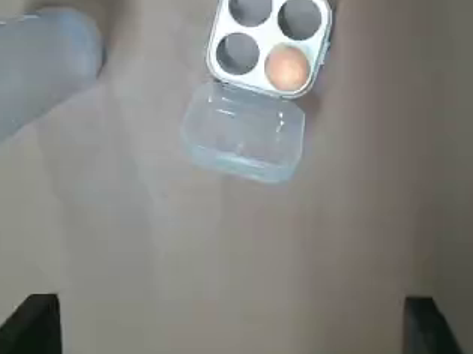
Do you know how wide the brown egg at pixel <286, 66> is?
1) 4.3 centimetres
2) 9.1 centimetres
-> 1) 4.3 centimetres
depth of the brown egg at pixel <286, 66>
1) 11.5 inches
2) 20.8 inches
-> 2) 20.8 inches
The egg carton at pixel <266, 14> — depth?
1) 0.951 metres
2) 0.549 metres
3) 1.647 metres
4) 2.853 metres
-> 2) 0.549 metres
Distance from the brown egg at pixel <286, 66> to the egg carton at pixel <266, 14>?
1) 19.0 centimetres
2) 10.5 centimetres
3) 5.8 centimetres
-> 3) 5.8 centimetres
